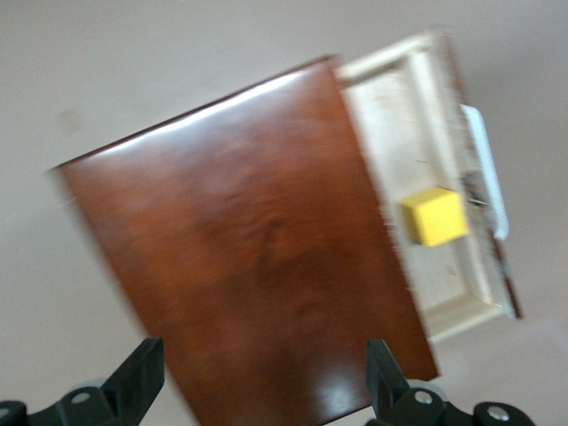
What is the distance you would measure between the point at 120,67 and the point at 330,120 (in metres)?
0.33

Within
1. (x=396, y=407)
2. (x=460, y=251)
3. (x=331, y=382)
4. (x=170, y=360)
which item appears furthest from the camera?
(x=460, y=251)

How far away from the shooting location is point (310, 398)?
0.36m

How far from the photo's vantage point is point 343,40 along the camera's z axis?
0.48m

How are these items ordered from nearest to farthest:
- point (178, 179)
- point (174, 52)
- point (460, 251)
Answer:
point (178, 179) → point (460, 251) → point (174, 52)

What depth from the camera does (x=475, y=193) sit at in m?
0.36

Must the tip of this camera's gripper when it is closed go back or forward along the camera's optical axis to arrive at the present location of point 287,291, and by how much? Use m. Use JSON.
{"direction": "forward", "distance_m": 0.163}

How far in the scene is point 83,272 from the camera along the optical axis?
51.7 cm

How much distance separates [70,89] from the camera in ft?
1.51

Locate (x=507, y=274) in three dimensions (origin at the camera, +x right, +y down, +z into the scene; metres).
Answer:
(0.243, 0.064, 0.376)

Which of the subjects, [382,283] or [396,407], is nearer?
[396,407]

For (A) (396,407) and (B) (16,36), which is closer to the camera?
(A) (396,407)

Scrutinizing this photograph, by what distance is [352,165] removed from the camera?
0.31m

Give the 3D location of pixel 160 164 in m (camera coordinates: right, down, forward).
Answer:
(-0.108, -0.044, 0.292)

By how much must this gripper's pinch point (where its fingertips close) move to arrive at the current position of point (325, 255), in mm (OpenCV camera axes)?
(46, -26, 158)

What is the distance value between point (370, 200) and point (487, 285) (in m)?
0.22

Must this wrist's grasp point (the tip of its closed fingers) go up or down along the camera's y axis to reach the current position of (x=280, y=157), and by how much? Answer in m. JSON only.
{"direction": "up", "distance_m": 0.114}

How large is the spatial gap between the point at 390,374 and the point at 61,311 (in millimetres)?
568

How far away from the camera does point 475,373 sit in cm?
61.5

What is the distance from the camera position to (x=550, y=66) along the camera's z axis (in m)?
0.51

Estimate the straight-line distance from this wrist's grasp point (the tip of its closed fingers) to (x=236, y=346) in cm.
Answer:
18.7

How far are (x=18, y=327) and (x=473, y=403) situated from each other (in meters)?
0.79

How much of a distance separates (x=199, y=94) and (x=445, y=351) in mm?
585

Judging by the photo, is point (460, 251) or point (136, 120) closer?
point (460, 251)

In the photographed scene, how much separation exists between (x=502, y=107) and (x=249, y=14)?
0.40 metres

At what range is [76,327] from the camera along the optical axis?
1.755 ft

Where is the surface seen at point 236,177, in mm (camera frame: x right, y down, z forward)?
(-44, -34, 300)
